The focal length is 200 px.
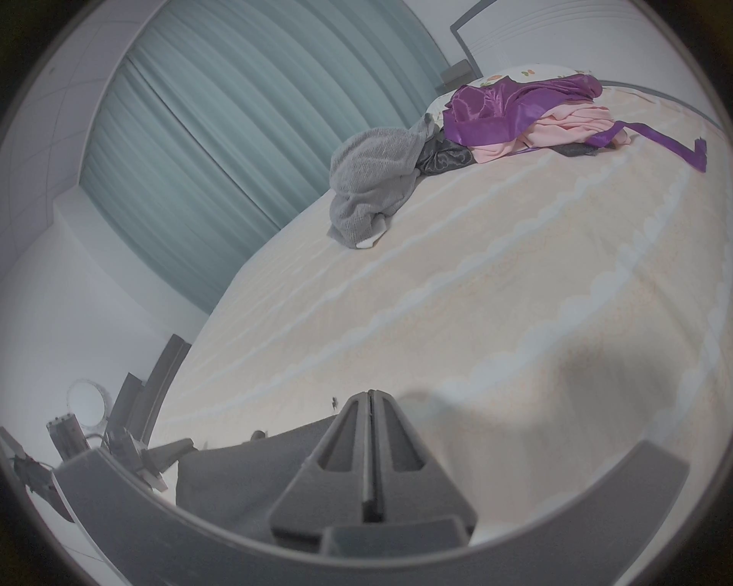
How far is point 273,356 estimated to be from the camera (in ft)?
0.74

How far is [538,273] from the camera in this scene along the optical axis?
0.331 feet

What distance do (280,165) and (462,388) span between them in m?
1.59

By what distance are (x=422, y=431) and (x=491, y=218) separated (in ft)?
0.58

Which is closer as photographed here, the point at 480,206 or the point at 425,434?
the point at 425,434

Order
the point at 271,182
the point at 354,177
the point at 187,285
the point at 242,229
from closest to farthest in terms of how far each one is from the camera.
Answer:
1. the point at 354,177
2. the point at 271,182
3. the point at 242,229
4. the point at 187,285

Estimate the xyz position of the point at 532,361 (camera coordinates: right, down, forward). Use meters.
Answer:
(0.083, 0.034, 0.078)

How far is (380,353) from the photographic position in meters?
0.14

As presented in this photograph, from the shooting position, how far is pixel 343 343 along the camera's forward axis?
0.17 meters

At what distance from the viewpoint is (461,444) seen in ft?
0.25

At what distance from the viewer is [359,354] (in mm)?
151

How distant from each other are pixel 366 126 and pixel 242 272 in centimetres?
122.4

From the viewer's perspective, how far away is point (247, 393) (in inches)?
8.33

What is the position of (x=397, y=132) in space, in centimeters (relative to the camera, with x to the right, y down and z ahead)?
(5.2, -27.1, 27.7)

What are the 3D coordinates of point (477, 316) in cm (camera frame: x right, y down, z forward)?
(6.9, 1.4, 11.4)

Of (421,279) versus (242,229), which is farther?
(242,229)

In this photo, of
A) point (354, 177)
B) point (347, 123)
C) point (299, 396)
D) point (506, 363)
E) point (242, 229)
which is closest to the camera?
point (506, 363)

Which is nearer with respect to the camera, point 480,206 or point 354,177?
point 480,206

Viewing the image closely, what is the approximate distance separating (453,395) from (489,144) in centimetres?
31.7

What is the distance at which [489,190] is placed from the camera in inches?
7.22

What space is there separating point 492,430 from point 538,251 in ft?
0.38

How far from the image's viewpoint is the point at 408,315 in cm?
14.8
